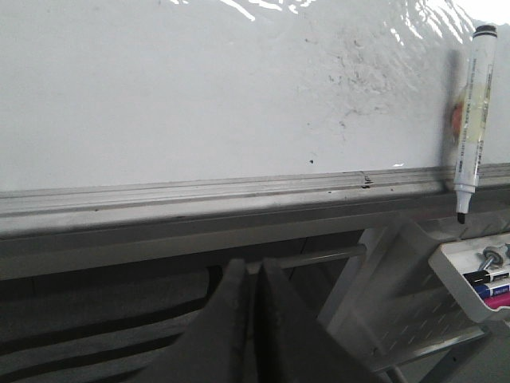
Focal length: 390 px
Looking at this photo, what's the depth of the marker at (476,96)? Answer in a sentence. From where the picture was taken, the marker at (476,96) is about 10.9 in away.
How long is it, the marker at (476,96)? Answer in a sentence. Lengthwise, the marker at (476,96) comes in at around 5.6 in.
